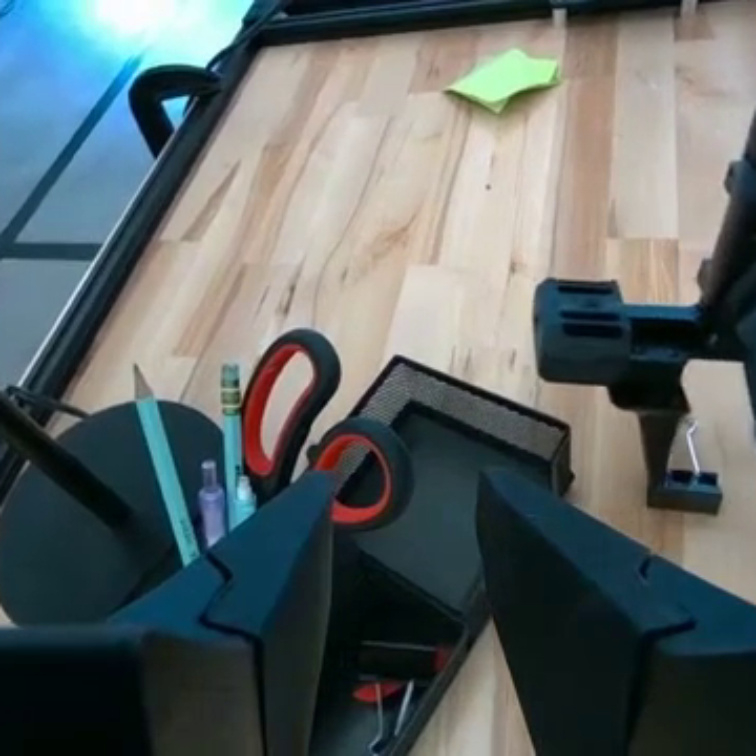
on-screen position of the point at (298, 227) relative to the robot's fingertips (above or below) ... above
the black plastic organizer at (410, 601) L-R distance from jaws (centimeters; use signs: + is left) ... -2
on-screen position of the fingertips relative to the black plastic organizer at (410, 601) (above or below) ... above
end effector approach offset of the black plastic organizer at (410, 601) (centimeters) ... 18
